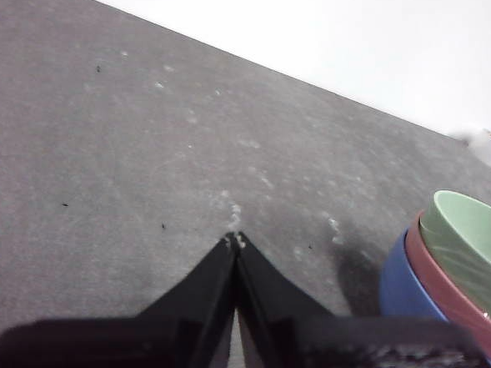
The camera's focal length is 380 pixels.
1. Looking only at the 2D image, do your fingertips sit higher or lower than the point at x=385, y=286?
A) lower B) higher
B)
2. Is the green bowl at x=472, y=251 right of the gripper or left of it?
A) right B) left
A)
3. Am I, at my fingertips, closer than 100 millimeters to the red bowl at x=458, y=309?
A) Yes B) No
B)
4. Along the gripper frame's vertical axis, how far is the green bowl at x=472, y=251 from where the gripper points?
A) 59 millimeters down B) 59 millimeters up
A)
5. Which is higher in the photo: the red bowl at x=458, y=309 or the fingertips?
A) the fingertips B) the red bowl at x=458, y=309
A)
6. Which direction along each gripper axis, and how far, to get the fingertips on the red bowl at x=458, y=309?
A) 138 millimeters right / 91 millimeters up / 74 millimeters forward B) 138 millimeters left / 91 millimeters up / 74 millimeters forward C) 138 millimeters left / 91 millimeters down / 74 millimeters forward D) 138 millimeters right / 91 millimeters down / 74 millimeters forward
D)
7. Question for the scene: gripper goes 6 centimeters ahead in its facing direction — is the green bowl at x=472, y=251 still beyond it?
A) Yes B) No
A)
